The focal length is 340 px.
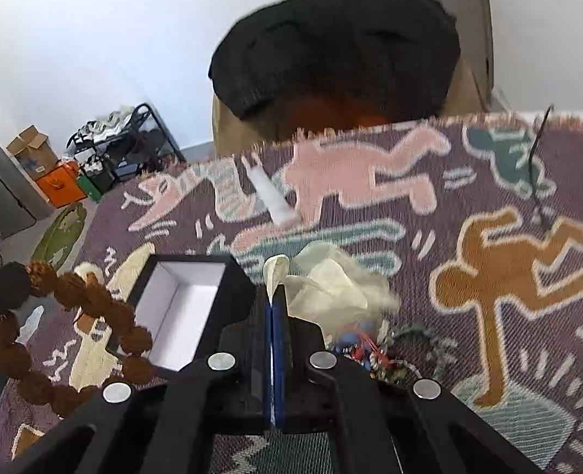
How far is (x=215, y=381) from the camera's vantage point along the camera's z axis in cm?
7.4

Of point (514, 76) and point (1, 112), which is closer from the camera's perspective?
point (514, 76)

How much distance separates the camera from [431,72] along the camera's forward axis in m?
0.475

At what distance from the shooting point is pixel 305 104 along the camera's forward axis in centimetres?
57.0

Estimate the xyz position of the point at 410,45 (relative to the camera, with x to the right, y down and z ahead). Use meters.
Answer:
(0.207, -0.315, 0.469)

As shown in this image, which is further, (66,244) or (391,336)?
(66,244)

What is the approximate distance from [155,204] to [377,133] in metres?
0.342

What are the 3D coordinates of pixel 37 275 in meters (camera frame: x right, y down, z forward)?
(-0.116, 0.021, 0.120)

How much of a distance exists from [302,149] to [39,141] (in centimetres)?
244.7

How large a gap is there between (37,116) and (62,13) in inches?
34.82

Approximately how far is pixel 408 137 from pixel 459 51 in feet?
0.853

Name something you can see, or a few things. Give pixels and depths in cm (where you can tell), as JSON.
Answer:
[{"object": "box", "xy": [185, 313], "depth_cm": 34.2}, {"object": "brown bracelet", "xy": [81, 329]}, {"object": "white glove", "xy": [322, 281]}]

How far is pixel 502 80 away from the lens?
1294mm

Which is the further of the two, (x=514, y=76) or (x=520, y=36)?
(x=514, y=76)

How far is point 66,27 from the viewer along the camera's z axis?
51.23 inches

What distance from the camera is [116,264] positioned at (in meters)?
0.429

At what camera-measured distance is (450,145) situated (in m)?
0.364

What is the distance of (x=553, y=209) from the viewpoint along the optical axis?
10.79 inches
